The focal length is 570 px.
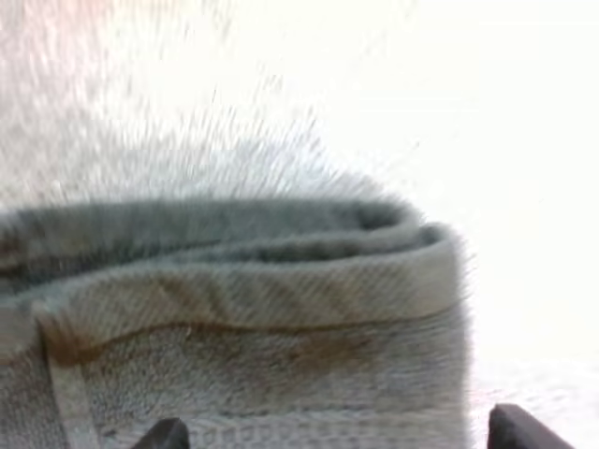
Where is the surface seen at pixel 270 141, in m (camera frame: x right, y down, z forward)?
(-0.012, -0.028, 0.170)

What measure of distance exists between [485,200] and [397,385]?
76 mm

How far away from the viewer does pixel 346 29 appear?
0.553ft

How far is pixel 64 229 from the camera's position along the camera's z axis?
16.3cm

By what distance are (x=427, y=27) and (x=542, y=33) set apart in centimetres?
3.8

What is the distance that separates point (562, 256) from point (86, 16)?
163 mm

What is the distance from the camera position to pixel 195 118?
165mm

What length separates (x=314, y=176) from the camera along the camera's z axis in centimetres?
17.3

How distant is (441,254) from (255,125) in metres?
0.070

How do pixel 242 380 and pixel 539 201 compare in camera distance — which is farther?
pixel 539 201

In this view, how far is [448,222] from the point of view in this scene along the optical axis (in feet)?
0.593

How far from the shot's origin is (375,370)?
5.12 inches

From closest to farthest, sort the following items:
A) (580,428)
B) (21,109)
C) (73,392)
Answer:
(73,392), (21,109), (580,428)

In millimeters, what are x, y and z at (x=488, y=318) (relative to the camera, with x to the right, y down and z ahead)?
(58, 27, 187)

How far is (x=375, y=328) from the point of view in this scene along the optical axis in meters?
0.128

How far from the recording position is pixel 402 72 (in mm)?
172

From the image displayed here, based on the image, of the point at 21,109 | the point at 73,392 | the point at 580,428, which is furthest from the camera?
the point at 580,428

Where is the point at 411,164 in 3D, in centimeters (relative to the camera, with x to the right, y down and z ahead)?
(3.1, -2.2, 17.6)

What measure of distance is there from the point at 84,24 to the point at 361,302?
0.354ft

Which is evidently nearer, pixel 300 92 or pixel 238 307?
pixel 238 307

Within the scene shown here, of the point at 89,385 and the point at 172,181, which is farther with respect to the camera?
the point at 172,181

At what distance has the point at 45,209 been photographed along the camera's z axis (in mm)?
162

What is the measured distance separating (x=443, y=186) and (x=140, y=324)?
0.102 meters
